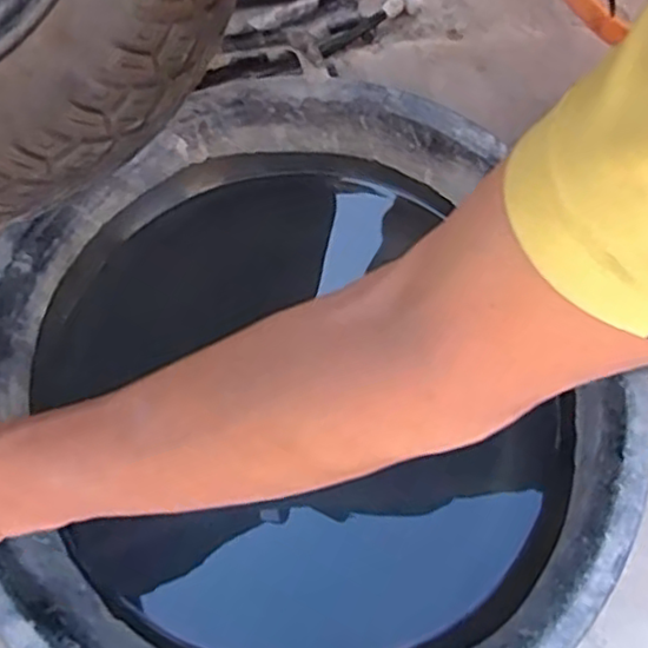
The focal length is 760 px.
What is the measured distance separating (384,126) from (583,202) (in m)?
0.385

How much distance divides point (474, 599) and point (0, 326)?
376mm

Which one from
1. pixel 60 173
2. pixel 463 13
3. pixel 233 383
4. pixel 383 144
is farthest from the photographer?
pixel 463 13

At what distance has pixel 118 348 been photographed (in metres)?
0.633

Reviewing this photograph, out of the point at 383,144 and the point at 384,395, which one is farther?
the point at 383,144

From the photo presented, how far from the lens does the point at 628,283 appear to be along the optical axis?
7.43 inches

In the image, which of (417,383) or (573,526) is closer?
(417,383)

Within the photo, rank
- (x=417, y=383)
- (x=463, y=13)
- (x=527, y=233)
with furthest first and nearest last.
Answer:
(x=463, y=13) > (x=417, y=383) > (x=527, y=233)

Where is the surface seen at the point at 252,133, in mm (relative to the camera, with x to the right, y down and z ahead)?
(-50, -142, 586)

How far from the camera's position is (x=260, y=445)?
0.280 m

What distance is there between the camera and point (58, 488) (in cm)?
35.2

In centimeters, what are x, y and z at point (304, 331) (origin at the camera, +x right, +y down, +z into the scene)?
(-0.6, 0.3, 28.4)

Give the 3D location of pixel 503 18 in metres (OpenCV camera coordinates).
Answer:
(0.183, -0.308, 0.760)

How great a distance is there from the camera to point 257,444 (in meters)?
0.281

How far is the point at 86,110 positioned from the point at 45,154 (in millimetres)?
31

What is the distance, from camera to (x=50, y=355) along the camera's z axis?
594 millimetres

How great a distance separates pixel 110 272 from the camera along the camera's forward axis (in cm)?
61.3

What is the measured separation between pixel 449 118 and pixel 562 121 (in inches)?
13.91

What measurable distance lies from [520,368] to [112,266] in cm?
44.7

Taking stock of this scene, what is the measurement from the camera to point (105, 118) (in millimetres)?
391

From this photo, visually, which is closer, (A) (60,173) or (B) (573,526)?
(A) (60,173)

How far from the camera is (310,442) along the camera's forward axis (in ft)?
0.882

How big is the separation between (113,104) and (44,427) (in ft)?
0.518
